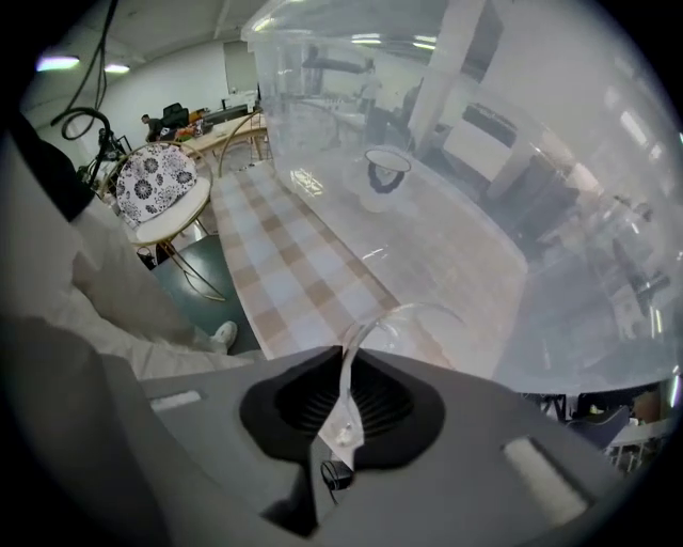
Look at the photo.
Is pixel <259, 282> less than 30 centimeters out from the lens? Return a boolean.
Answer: true
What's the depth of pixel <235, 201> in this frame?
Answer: roughly 27 centimeters
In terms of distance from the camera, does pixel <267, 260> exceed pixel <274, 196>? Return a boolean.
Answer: false
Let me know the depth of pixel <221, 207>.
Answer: roughly 26 centimeters
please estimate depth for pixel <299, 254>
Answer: roughly 24 centimeters
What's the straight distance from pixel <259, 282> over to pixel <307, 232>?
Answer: roughly 11 centimeters
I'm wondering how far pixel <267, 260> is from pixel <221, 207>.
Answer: roughly 17 centimeters
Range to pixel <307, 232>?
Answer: roughly 27 centimeters
